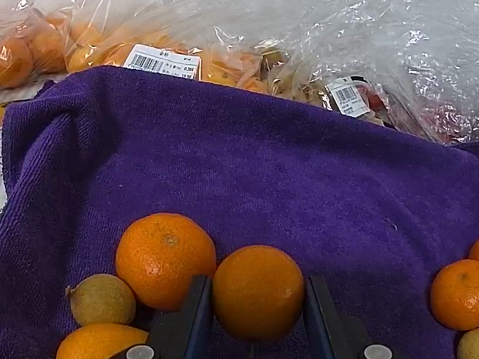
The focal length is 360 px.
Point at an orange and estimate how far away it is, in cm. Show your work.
Location: (259, 293)
Edge pixels: (258, 245), (258, 341)
Size in pixels = 341 - 245 = 96 px
True size ~ 3.1 cm
Distance = focal length * true size / size in pixels = 360 * 3.1 / 96 = 11.6 cm
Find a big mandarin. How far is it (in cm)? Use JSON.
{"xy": [165, 259], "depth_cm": 13.1}
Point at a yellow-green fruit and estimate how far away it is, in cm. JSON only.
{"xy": [103, 299], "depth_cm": 11.5}
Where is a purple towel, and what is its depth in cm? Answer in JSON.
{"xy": [293, 174], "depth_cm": 23.8}
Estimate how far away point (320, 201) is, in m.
0.226
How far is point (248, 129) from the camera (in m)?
0.240
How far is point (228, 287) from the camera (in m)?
0.108
